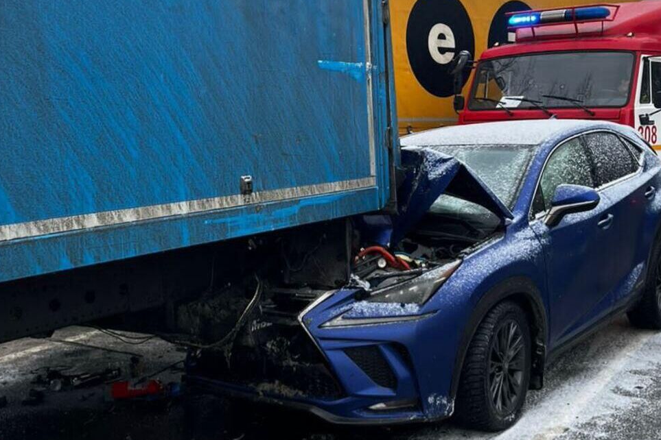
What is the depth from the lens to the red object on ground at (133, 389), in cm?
466.4
